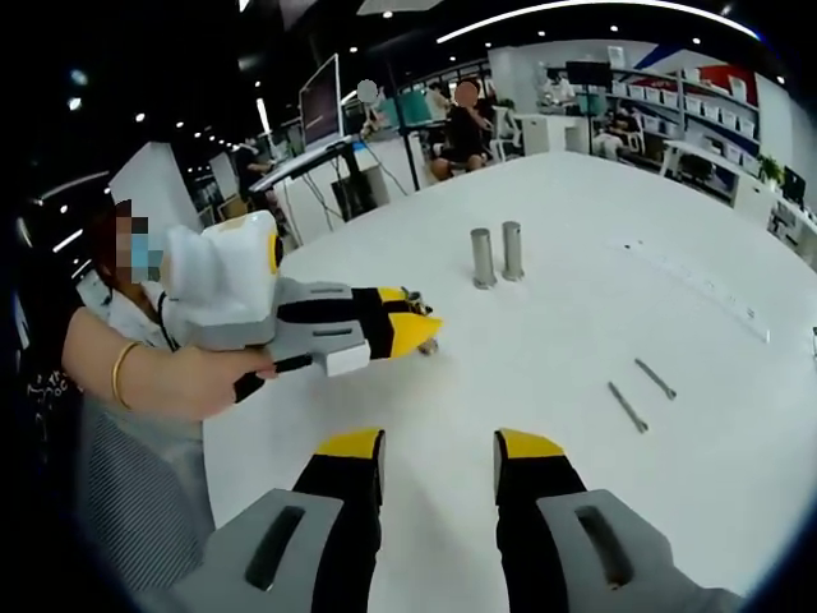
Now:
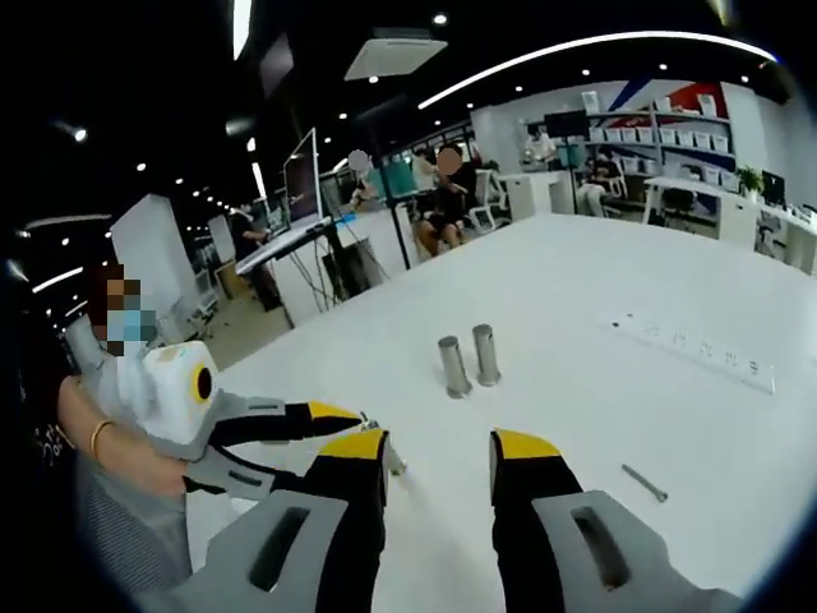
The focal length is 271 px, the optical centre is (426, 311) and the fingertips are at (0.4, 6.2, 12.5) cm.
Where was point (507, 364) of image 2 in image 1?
[528, 265]
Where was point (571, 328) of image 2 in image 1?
[587, 243]
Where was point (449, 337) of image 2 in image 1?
[482, 229]
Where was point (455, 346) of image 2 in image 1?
[486, 236]
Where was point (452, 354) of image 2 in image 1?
[483, 244]
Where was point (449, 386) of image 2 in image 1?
[476, 277]
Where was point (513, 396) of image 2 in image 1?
[535, 291]
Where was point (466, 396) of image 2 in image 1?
[491, 288]
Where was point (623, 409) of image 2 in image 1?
[633, 315]
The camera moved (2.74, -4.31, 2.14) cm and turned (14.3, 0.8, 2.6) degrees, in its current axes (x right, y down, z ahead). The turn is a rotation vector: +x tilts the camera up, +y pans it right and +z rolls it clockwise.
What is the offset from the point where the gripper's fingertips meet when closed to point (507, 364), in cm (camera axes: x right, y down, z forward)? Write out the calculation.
In image 1: (528, 265)
Lens distortion: too large to triangulate
Depth ~ 29.1 cm
Right of the camera ~ 9.1 cm
Down from the camera ~ 6.0 cm
Offset = (right, down, depth) - fingertips = (9.1, 6.0, 29.1) - (0.4, 6.2, 12.5) = (8.7, -0.2, 16.6) cm
Is that point where the fingertips would close? no
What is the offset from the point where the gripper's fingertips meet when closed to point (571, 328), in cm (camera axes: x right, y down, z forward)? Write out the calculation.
In image 1: (587, 243)
Lens distortion: too large to triangulate
Depth ~ 31.2 cm
Right of the camera ~ 18.6 cm
Down from the camera ~ 2.3 cm
Offset = (right, down, depth) - fingertips = (18.6, 2.3, 31.2) - (0.4, 6.2, 12.5) = (18.2, -3.9, 18.7) cm
Is that point where the fingertips would close? no
